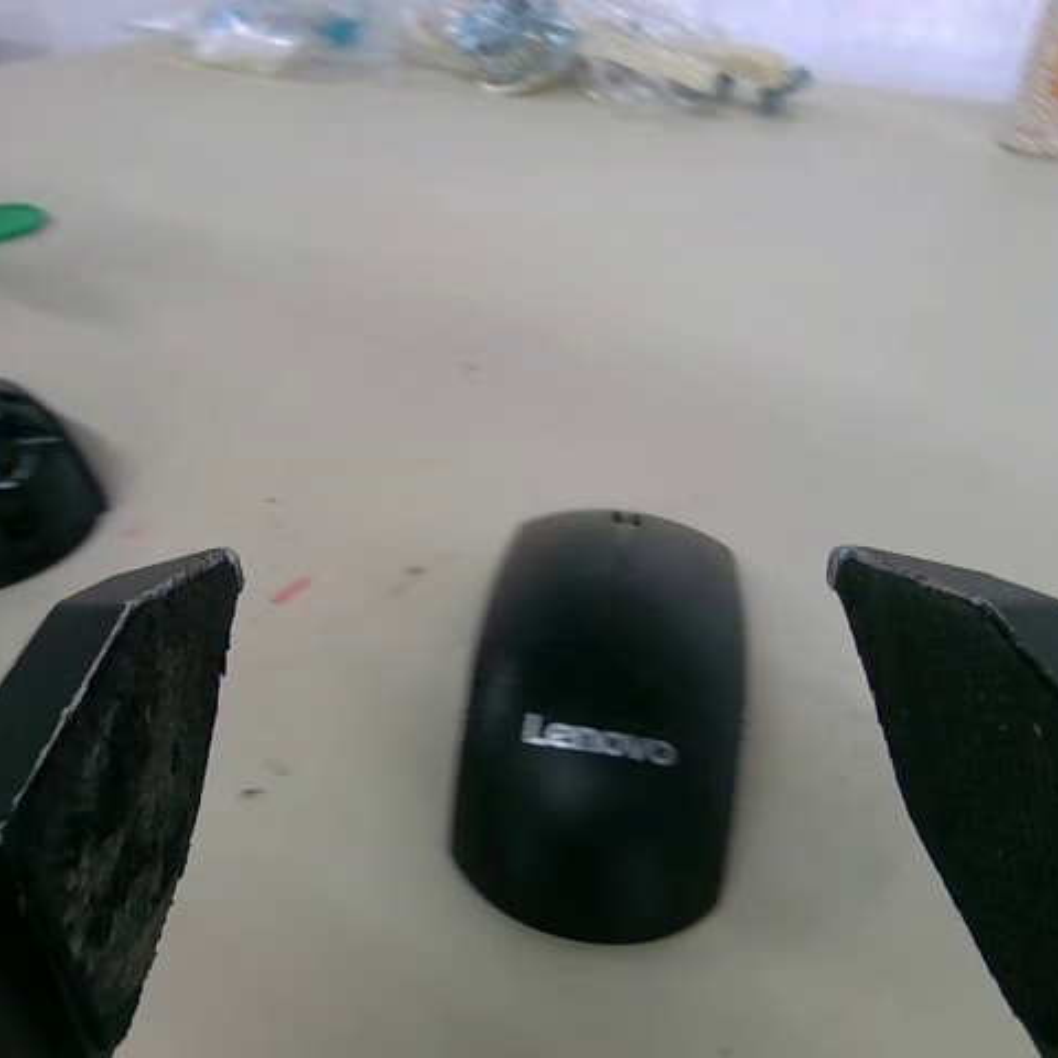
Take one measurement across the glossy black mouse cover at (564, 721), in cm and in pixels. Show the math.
Physical size ≈ 5.2 cm
Edge pixels: (470, 710), (737, 743)
Apparent size = √((737 - 470)² + (743 - 710)²) = 269 px
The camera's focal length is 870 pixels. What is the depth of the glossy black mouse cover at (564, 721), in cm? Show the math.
Depth = focal length · physical size / apparent size = 870 · 5.2 / 269 = 16.8 cm
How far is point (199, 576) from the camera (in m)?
0.092
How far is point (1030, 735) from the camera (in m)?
0.068
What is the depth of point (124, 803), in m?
0.069
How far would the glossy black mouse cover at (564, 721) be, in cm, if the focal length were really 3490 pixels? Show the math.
Depth = focal length · physical size / apparent size = 3490 · 5.2 / 269 = 67.5 cm
